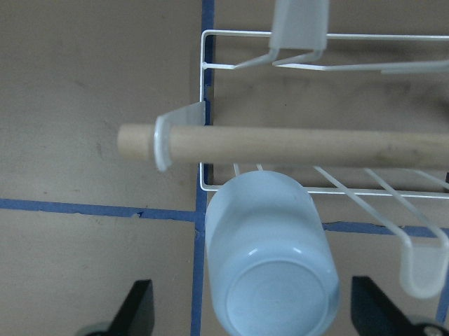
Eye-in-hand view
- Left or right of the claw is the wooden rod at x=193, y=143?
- left
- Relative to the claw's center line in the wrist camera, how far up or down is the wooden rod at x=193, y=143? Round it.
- up by 7 centimeters
